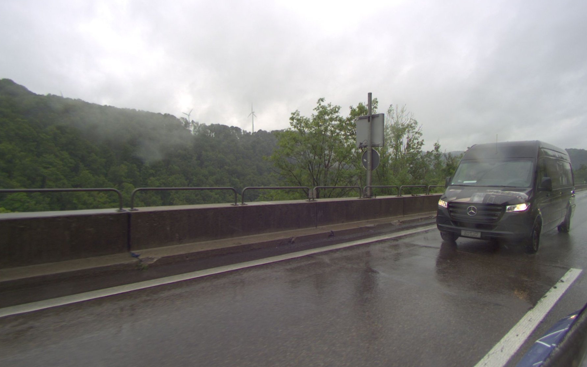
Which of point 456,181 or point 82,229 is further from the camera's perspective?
point 456,181

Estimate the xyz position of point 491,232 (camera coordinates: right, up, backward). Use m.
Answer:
(4.23, -1.00, -7.08)

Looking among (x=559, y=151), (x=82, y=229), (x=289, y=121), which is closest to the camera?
(x=82, y=229)

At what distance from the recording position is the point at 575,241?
335 inches

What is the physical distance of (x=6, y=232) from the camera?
467 centimetres

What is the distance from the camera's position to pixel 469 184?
26.6 ft

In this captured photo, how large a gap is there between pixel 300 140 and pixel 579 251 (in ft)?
44.7

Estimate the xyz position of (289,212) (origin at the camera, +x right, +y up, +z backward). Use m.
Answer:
(-0.10, -0.71, -8.47)

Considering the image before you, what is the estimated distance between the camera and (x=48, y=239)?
501cm

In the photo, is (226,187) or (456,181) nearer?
(226,187)

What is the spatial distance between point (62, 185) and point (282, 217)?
4762 mm

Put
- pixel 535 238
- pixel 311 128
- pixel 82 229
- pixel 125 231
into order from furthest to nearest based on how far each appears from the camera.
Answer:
1. pixel 311 128
2. pixel 535 238
3. pixel 125 231
4. pixel 82 229

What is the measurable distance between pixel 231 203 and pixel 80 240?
3145 mm

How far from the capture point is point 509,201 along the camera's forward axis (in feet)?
22.9

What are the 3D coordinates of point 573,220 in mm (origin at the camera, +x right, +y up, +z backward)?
(8691, -1096, -10346)

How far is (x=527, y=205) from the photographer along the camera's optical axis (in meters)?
7.10

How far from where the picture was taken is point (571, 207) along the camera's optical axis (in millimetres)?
10368

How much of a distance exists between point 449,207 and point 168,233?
6.40 metres

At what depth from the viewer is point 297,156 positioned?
1704 cm

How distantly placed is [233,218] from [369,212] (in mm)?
5379

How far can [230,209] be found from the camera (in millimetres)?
7229

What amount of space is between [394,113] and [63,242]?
105ft
